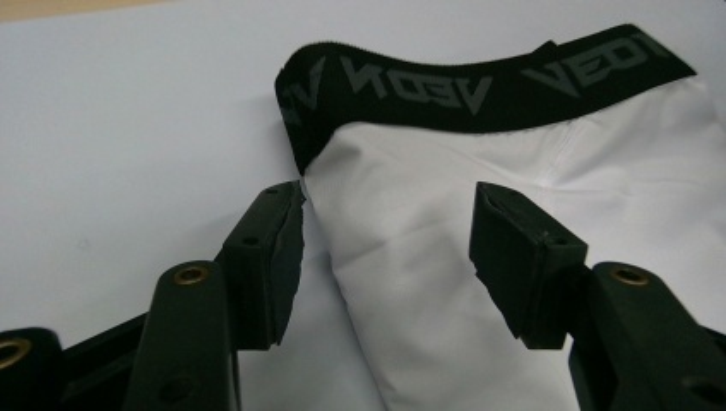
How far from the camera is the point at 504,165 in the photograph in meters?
0.14

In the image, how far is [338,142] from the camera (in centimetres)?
10.5

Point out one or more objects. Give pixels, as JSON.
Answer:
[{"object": "white garment", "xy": [478, 283]}]

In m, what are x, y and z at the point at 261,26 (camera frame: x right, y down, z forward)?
(-0.048, -0.085, 0.176)

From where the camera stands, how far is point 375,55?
134 millimetres

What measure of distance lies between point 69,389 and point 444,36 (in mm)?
207

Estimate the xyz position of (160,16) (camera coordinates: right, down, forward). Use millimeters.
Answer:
(-92, -86, 167)

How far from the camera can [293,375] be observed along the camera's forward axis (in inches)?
4.11

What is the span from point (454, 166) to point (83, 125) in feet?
0.43

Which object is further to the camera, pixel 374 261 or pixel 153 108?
pixel 153 108

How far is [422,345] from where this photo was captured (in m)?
0.11

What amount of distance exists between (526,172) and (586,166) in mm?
34

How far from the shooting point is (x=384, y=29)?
0.633ft

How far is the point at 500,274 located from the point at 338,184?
0.05 metres

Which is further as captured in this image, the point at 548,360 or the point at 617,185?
the point at 617,185

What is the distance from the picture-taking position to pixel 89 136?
130mm

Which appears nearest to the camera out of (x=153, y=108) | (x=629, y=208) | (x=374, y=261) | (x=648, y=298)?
(x=648, y=298)

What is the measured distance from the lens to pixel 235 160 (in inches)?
5.37
